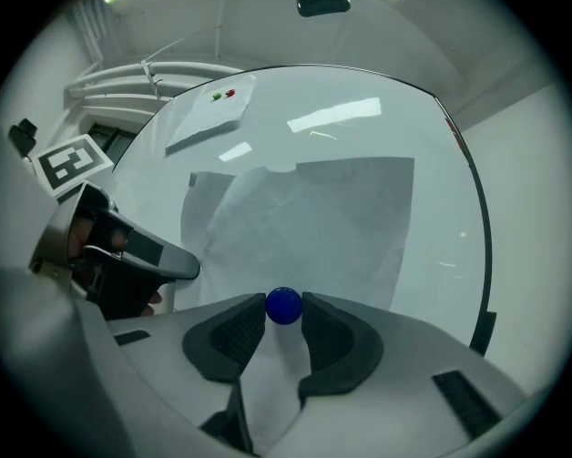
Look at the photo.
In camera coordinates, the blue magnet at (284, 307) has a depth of 103 mm.
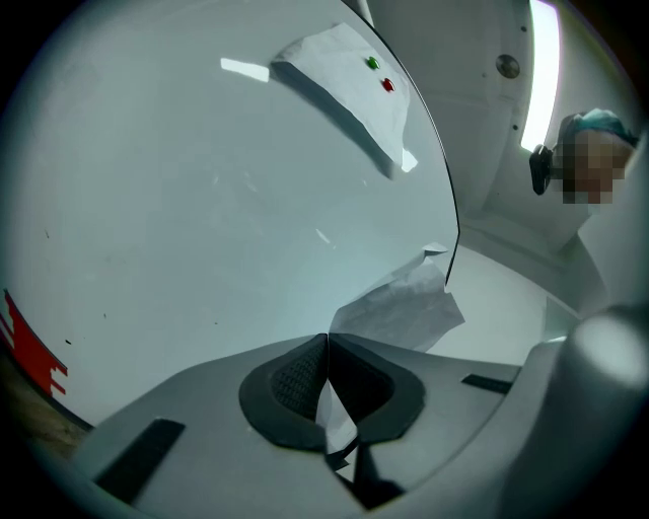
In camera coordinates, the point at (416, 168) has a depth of 239 mm.
